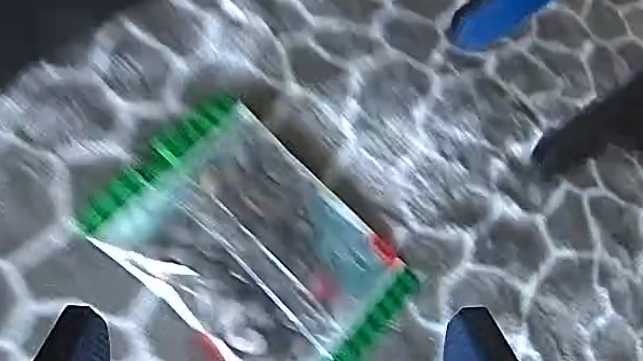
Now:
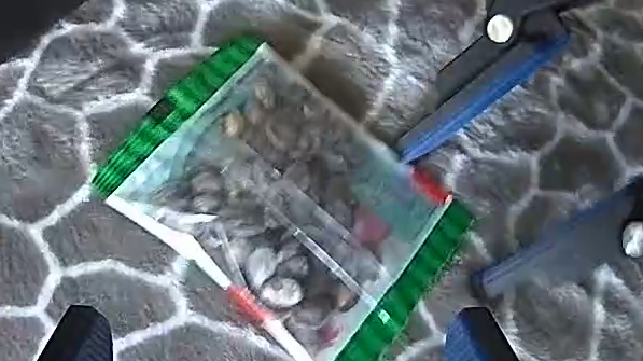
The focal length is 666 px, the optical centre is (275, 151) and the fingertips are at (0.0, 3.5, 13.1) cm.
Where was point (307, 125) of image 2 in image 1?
[276, 186]
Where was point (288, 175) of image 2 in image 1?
[255, 232]
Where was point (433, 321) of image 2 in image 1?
out of view
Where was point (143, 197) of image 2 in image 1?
[121, 241]
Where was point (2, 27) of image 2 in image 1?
out of view
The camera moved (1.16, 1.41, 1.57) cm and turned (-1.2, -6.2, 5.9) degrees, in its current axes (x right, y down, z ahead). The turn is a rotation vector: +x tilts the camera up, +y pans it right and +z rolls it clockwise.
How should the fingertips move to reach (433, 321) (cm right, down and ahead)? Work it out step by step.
Match in image 1: out of view, so can't triangulate
Estimated depth ≈ 17.5 cm
Right of the camera ≈ 4.3 cm
Down from the camera ≈ 4.7 cm
Offset = (right, down, depth) − fingertips = (4.3, 4.7, 17.5) − (0.0, 3.5, 13.1) = (4.3, 1.2, 4.4) cm
Would the fingertips close on that exact spot? no
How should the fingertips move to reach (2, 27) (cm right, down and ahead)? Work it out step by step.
Match in image 1: out of view, so can't triangulate
Estimated depth ≈ 18.0 cm
Right of the camera ≈ -8.0 cm
Down from the camera ≈ -3.6 cm
Offset = (right, down, depth) − fingertips = (-8.0, -3.6, 18.0) − (0.0, 3.5, 13.1) = (-8.0, -7.1, 4.9) cm
Would the fingertips close on that exact spot? no
